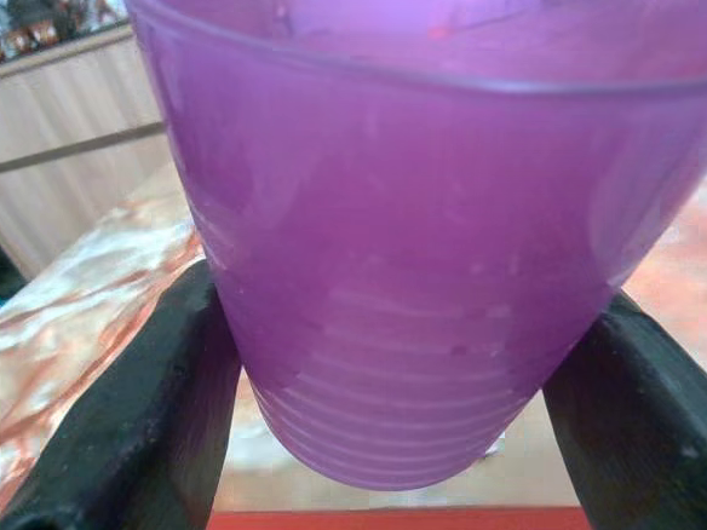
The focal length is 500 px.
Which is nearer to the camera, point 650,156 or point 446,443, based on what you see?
point 650,156

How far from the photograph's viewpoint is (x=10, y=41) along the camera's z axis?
101.6cm

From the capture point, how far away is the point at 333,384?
0.222 ft

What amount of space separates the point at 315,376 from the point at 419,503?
12.5cm

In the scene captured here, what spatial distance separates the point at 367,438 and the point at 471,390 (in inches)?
0.78

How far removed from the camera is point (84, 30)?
1.132 m

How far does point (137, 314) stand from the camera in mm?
330

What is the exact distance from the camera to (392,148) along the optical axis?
1.80 inches

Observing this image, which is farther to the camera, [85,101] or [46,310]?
[85,101]

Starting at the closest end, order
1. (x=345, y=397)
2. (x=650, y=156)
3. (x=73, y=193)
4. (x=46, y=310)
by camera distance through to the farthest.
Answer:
(x=650, y=156) < (x=345, y=397) < (x=46, y=310) < (x=73, y=193)

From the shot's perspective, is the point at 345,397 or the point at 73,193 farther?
the point at 73,193

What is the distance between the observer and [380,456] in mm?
83

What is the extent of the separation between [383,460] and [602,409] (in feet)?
0.118

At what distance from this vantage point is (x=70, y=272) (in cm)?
42.6

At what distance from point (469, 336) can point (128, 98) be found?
100.6cm

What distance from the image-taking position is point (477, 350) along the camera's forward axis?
0.061 meters

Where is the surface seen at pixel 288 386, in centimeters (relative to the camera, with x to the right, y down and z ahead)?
(-1.0, 1.9, 7.5)

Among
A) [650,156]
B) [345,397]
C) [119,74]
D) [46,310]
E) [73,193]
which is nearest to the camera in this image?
[650,156]

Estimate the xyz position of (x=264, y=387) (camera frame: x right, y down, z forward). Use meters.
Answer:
(-0.015, 0.021, 0.084)

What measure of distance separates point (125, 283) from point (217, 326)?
1.121 ft

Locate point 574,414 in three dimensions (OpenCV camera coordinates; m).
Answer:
(0.034, 0.023, 0.076)

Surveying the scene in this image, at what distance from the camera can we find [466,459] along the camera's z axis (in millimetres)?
91

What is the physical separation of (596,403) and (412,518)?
12.0cm
